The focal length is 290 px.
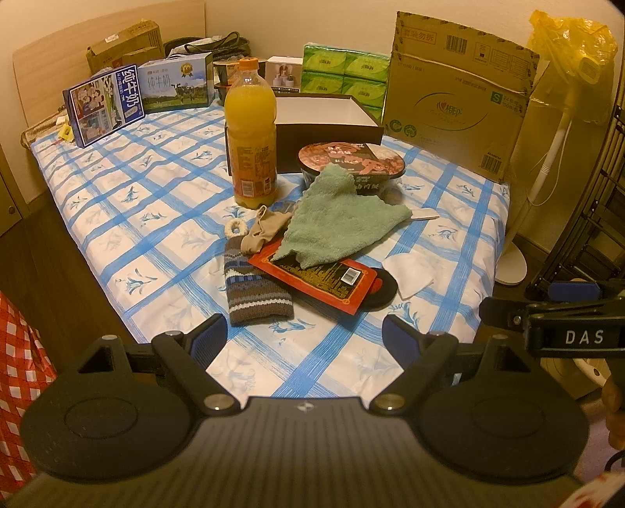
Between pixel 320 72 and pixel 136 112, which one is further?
pixel 136 112

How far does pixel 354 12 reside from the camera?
105.1cm

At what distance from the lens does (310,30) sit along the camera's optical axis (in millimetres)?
1231

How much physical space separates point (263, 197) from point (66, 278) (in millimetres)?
1080

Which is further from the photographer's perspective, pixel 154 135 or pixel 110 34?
pixel 110 34

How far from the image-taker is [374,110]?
808 millimetres

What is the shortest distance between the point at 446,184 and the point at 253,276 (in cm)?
53.7

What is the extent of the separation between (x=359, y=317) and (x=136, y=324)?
308 millimetres

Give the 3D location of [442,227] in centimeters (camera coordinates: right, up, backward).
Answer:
(27.4, 4.2, -53.7)

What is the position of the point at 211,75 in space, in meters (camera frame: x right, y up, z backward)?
(-0.349, 0.643, -0.907)

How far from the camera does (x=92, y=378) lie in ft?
0.183

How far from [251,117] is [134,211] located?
1.010 feet

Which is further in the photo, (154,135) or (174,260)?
(154,135)

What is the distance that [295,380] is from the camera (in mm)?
320

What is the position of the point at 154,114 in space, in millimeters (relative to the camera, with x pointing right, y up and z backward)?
(-572, 507, -919)

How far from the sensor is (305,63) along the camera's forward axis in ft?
2.512

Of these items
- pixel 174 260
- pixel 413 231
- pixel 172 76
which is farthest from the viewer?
pixel 172 76

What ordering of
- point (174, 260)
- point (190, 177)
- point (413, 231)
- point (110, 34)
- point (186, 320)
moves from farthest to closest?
point (110, 34)
point (190, 177)
point (413, 231)
point (174, 260)
point (186, 320)

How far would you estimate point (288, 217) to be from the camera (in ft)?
1.498

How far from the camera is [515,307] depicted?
5.48 inches

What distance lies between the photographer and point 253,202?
21.18 inches

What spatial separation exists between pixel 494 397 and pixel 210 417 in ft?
0.214

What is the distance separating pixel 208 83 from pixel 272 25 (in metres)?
0.812
